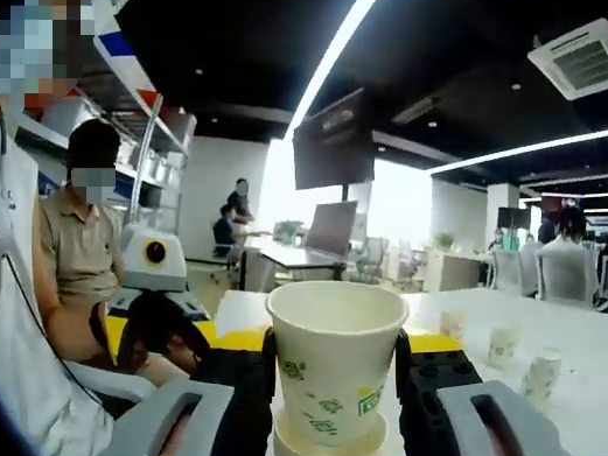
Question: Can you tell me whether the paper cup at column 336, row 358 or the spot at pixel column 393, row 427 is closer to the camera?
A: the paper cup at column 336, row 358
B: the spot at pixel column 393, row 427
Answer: A

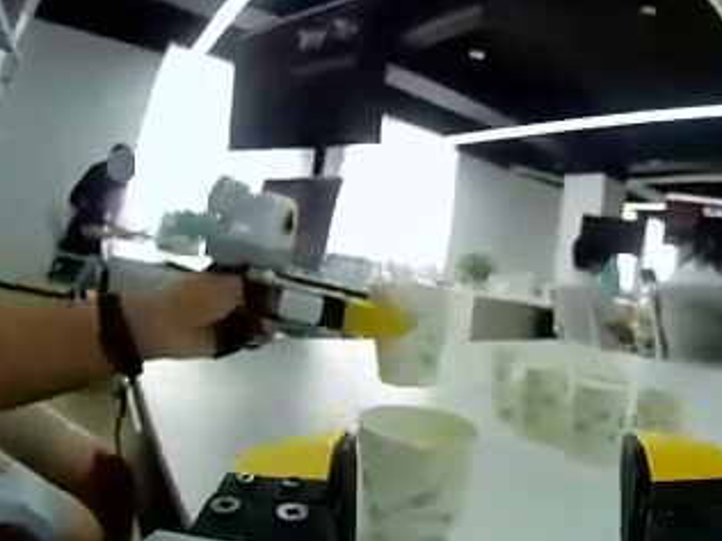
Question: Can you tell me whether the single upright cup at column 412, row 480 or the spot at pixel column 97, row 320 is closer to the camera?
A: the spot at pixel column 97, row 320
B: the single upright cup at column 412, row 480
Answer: B

